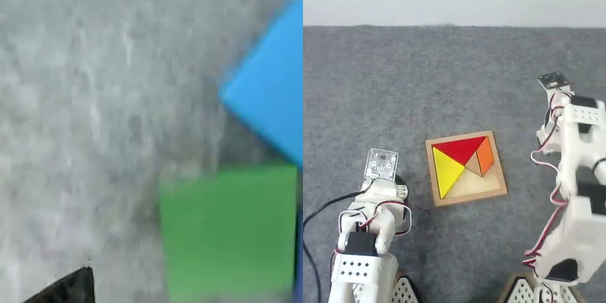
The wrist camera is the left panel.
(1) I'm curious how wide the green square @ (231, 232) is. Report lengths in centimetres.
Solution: Approx. 3.6 cm.
